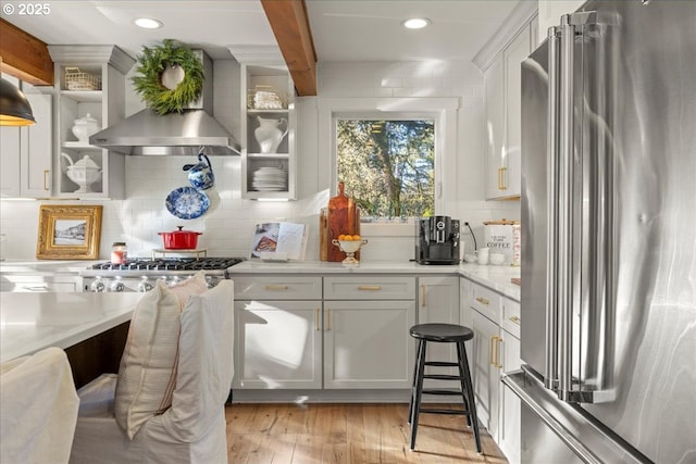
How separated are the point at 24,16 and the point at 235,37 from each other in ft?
4.01

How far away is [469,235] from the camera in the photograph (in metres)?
3.84

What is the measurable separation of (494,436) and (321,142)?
91.5 inches

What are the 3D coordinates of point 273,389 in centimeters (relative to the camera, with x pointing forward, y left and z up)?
(329, 48, -102)

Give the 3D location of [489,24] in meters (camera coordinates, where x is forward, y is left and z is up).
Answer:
(3.08, -0.86, 1.26)

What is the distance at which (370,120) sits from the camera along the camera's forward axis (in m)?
3.93

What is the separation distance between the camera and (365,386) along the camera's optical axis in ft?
10.6

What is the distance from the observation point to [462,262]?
362cm

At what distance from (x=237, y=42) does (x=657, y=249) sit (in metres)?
3.23

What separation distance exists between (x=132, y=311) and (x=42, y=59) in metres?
2.64

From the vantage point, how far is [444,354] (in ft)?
10.6

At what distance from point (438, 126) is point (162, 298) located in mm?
2923

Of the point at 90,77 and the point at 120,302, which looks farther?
the point at 90,77

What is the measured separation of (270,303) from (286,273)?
222 millimetres

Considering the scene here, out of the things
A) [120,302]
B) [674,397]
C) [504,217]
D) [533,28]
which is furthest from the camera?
[504,217]

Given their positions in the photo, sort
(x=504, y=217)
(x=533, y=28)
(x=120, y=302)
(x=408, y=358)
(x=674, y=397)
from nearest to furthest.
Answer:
(x=674, y=397), (x=120, y=302), (x=533, y=28), (x=408, y=358), (x=504, y=217)

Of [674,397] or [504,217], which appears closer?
[674,397]

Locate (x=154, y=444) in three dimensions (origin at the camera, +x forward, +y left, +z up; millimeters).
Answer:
(1443, 549, -606)

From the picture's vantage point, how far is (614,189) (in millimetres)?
848

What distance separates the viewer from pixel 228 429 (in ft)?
9.42

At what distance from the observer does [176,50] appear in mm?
3467

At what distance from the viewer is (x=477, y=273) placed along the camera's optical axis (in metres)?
2.91

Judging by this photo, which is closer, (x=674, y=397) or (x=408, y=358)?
(x=674, y=397)
